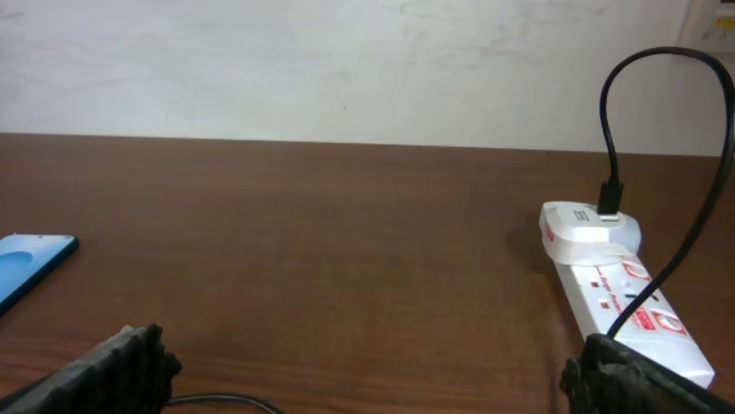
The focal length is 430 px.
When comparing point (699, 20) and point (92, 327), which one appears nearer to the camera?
point (92, 327)

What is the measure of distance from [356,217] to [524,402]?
9.70 inches

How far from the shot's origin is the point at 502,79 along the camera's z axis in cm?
57.0

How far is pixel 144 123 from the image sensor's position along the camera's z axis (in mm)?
652

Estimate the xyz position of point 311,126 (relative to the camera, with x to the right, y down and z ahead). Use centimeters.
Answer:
(-8.1, -11.8, 62.9)

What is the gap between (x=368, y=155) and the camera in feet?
1.97

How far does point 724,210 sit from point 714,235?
7.1 cm

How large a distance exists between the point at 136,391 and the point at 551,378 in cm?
27.7

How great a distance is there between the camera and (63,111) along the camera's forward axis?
654mm

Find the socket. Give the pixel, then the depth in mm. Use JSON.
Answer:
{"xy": [612, 274], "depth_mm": 338}

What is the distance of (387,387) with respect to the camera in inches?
11.28

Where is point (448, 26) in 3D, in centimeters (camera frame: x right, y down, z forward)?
(10.4, -23.0, 54.1)

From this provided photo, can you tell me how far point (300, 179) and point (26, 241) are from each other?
0.28 metres

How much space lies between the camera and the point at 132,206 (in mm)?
486

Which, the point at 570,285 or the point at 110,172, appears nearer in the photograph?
the point at 570,285

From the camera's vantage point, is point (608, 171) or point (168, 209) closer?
point (168, 209)

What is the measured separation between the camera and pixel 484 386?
0.29 m

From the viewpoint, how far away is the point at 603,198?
35.0 cm
